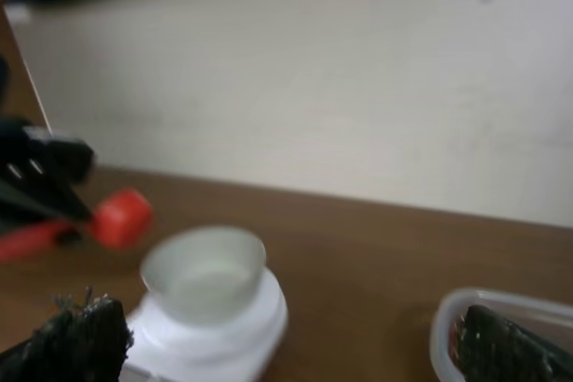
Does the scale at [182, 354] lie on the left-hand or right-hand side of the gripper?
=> Left.
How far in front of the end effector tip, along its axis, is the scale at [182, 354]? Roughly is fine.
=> ~14 centimetres.
